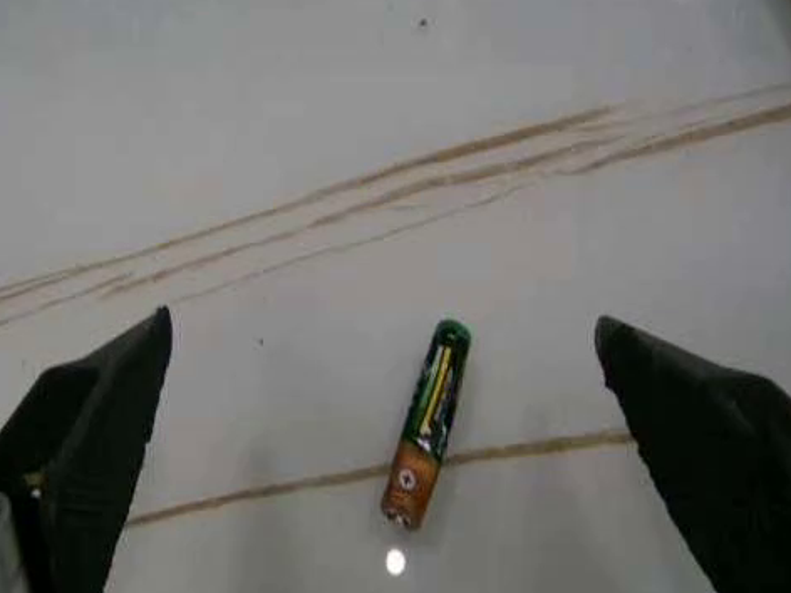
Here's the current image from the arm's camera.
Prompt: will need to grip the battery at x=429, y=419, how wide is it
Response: roughly 1.1 centimeters

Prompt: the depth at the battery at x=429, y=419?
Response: roughly 13.6 centimeters

